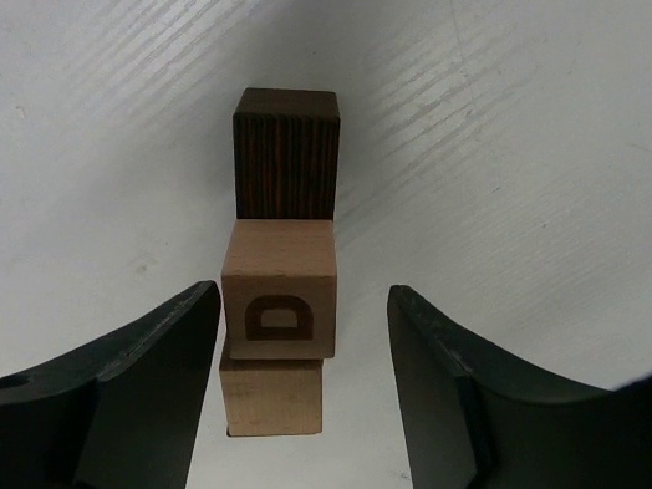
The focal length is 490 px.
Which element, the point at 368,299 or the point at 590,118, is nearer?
the point at 590,118

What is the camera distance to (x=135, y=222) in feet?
0.586

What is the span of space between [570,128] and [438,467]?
0.127 meters

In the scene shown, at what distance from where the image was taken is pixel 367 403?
0.233 meters

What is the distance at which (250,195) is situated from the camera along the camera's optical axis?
143 mm

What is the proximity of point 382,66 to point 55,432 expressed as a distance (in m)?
0.133

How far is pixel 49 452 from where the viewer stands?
6.0 cm

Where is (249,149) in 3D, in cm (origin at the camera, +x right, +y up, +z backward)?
(-2.1, 2.7, -13.6)

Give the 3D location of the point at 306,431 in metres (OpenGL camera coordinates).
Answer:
(-0.006, -0.058, -0.152)

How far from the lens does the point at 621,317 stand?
0.692 ft

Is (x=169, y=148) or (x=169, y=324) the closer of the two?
(x=169, y=324)

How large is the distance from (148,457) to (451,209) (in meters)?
0.130

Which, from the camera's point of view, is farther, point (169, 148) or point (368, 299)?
point (368, 299)

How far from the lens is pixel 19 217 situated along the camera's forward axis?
0.577 ft

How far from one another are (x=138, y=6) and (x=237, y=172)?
0.190ft

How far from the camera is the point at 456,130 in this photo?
0.540 ft

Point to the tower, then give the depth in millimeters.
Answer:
(279, 307), 128 millimeters

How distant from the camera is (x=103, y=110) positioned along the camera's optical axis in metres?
0.157
